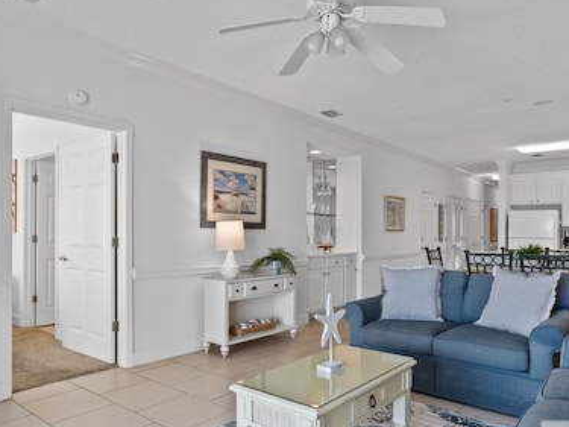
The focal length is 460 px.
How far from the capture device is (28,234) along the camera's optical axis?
5.45 meters

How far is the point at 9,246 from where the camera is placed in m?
3.14

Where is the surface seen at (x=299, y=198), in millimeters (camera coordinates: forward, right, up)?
(5774, 175, 182)

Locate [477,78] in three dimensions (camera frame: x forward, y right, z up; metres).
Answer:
(4.55, 1.82, 1.28)

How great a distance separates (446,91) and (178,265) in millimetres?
3296

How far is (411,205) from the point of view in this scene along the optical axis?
8.66 metres

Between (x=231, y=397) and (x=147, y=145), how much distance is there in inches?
89.3

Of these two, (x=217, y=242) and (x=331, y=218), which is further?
(x=331, y=218)

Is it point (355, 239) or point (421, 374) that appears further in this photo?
point (355, 239)

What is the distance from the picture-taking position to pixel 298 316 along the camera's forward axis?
5.77 metres

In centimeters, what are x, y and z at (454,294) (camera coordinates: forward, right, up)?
(384, 138, -67)

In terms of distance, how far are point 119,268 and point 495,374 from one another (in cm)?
300

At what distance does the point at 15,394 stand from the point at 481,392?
3.27 m

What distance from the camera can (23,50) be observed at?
3.25m

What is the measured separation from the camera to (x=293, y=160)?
5.72 meters

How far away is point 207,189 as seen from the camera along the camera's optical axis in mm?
4559

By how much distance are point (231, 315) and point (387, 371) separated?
8.48 ft

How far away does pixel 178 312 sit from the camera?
427 cm

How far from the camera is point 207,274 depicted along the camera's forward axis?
4570 mm

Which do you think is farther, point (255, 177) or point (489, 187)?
point (489, 187)

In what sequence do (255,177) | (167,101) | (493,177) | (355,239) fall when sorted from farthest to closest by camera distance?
1. (493,177)
2. (355,239)
3. (255,177)
4. (167,101)

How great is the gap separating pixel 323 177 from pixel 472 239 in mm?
5490

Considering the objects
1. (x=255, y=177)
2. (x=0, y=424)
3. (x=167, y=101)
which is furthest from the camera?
(x=255, y=177)
